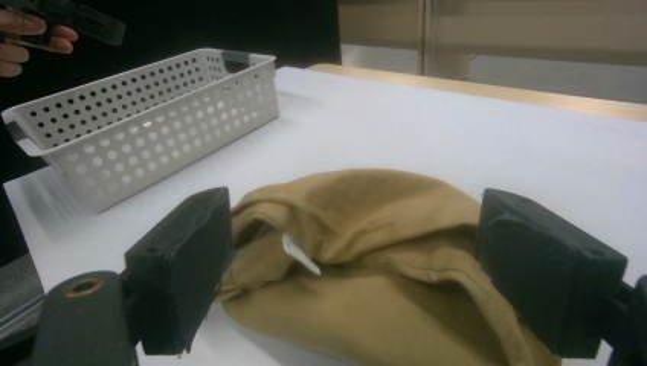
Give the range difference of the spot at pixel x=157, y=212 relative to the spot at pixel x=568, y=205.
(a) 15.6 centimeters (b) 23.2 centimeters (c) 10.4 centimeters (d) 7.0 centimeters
d
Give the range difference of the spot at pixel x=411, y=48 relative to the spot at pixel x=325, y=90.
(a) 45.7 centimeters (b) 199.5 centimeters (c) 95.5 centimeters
c
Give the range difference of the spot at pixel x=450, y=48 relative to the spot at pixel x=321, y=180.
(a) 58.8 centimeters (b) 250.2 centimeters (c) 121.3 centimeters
c
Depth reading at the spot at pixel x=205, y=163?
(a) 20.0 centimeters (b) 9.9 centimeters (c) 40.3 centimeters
c
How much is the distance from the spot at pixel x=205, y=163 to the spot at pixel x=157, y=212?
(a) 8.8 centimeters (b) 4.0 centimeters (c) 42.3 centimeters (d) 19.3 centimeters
a
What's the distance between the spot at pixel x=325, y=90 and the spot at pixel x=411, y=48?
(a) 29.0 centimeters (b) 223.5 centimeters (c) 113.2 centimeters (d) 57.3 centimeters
c
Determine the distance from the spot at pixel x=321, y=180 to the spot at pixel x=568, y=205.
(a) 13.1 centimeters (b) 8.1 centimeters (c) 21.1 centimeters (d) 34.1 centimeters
c
